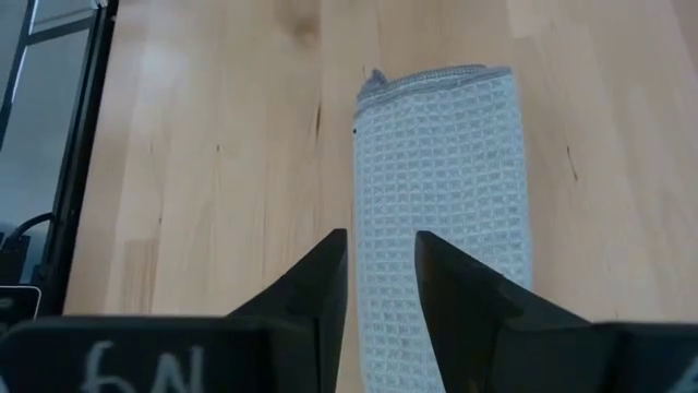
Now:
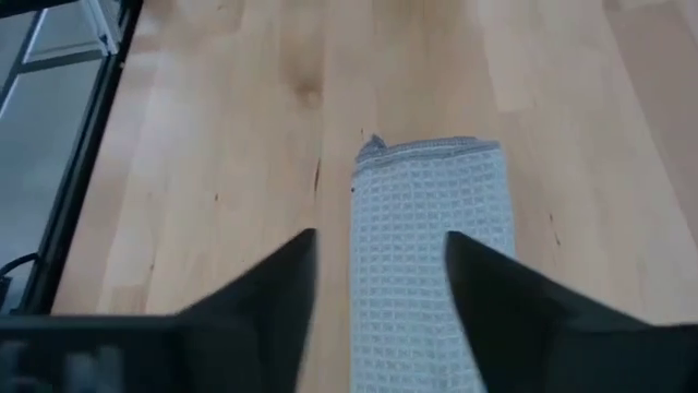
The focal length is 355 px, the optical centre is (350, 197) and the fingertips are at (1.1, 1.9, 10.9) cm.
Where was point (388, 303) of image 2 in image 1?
[393, 243]
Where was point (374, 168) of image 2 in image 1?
[376, 106]
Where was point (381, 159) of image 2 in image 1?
[383, 96]
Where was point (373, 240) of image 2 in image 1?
[377, 181]
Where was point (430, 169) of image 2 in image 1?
[435, 102]
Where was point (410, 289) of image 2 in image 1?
[416, 228]
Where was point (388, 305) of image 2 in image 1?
[394, 245]
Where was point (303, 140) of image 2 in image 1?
[302, 83]
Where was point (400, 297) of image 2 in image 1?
[406, 236]
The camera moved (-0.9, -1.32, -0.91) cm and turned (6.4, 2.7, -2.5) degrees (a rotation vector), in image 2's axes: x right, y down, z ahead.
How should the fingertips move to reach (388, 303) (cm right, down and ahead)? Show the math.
In image 1: (393, 243)
Lens distortion: small
Without the rotation = (393, 243) rotated by (-6.4, -2.7, 2.5) degrees = (374, 285)
Disparity in y = 285 − 303 = -18 px
Pixels from centre = 285 − 197 = 88 px
Depth = (focal length × move down − pixels from centre × move ahead) ÷ disparity = (355 × (-1.32) − 88 × (-0.91)) ÷ (-18) = (-468.6 − (-80.08)) ÷ (-18) = -388.52 ÷ (-18) = 21.6 cm
Right of the camera = (x − centre x) × depth ÷ focal length = (388 − 350) × 21.6 ÷ 355 = 2.3 cm
Down from the camera = (y − centre y) × depth ÷ focal length = (303 − 197) × 21.6 ÷ 355 = 6.4 cm
Offset = (right, down, depth) − fingertips = (2.3, 6.4, 21.6) − (1.1, 1.9, 10.9) = (1.2, 4.5, 10.7) cm
Is that point where the fingertips would close? no
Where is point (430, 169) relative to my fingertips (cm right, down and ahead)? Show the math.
In image 1: (435, 102)
Lens distortion: small
Without the rotation = (435, 102) rotated by (-6.4, -2.7, 2.5) degrees = (419, 147)
Disparity in y = 147 − 169 = -22 px
Pixels from centre = 147 − 197 = -50 px
Depth = (focal length × move down − pixels from centre × move ahead) ÷ disparity = (355 × (-1.32) − (-50) × (-0.91)) ÷ (-22) = (-468.6 − 45.5) ÷ (-22) = -514.1 ÷ (-22) = 23.4 cm
Right of the camera = (x − centre x) × depth ÷ focal length = (430 − 350) × 23.4 ÷ 355 = 5.3 cm
Down from the camera = (y − centre y) × depth ÷ focal length = (169 − 197) × 23.4 ÷ 355 = -1.8 cm
Offset = (right, down, depth) − fingertips = (5.3, -1.8, 23.4) − (1.1, 1.9, 10.9) = (4.2, -3.7, 12.5) cm
Is that point where the fingertips would close? no
